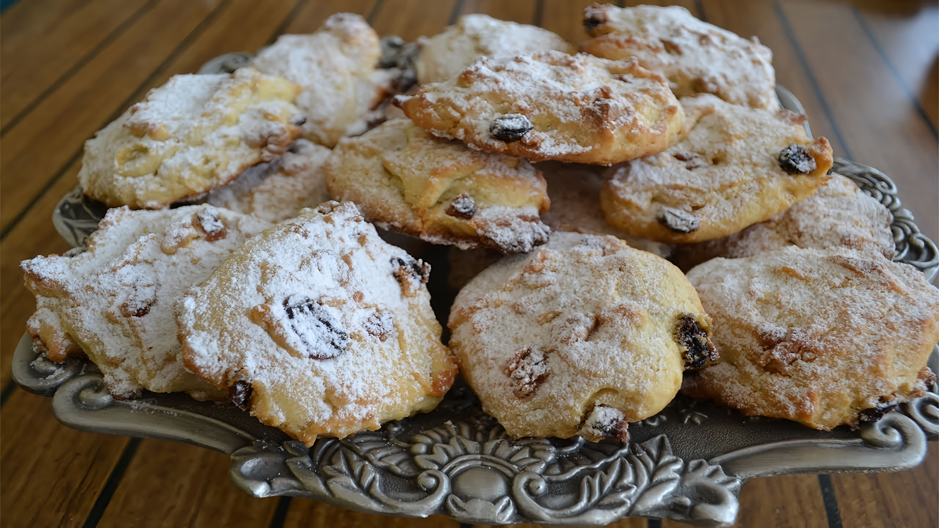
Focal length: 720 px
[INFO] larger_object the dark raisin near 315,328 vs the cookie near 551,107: The cookie.
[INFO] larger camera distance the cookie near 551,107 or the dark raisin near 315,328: The cookie.
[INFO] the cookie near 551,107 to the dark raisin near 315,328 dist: 8.3 cm.
